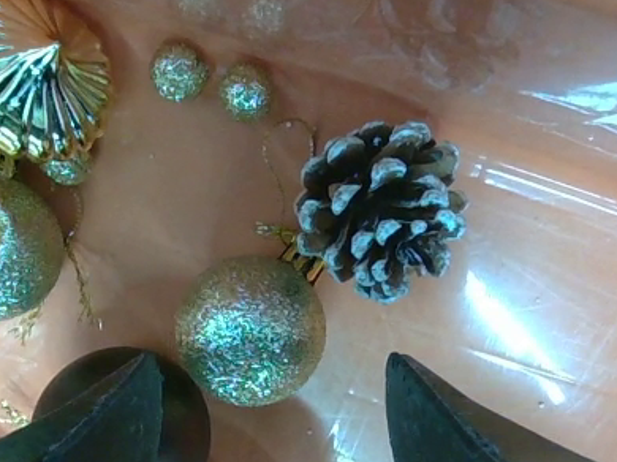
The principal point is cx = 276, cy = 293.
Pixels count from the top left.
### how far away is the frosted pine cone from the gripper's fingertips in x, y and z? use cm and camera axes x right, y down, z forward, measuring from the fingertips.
(2.3, -3.7, -2.0)

